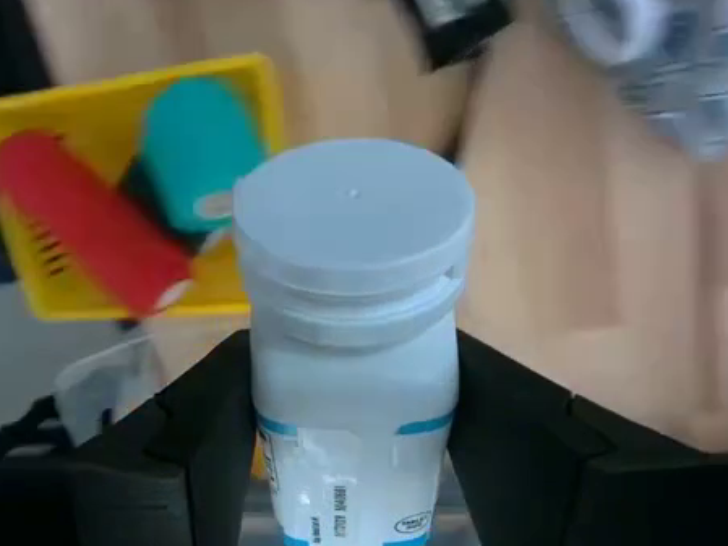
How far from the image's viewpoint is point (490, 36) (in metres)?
0.240

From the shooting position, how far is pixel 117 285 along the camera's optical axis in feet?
0.768

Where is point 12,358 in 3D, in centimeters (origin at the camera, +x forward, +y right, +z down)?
(105.6, -75.8, 18.6)

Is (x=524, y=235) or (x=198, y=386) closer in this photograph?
(x=198, y=386)

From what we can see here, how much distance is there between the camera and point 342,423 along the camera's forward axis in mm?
85

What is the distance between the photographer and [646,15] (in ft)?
0.676

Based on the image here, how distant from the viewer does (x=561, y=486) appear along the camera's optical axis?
65 mm

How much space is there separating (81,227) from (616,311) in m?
0.268

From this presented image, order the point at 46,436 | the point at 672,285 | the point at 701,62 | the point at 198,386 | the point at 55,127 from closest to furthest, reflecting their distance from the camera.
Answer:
the point at 198,386, the point at 701,62, the point at 55,127, the point at 672,285, the point at 46,436

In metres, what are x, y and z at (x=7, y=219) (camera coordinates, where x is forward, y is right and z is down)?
(0.251, -0.182, -0.027)

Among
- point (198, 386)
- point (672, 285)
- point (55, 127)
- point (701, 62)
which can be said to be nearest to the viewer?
point (198, 386)

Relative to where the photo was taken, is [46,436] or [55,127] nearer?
[55,127]

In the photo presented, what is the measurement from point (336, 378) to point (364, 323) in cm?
1.1

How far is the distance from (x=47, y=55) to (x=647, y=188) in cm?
32.2

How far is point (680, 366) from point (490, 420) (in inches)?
9.99

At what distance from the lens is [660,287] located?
0.907ft

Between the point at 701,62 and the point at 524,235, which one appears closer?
the point at 701,62

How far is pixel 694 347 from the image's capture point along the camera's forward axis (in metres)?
0.285

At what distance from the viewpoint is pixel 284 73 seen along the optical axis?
0.868 feet

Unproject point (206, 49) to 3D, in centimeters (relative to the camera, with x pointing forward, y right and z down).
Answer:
(26.5, -8.2, -11.6)

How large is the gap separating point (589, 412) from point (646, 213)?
22.4 cm

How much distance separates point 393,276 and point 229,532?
0.046m

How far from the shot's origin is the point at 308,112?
27.0 cm
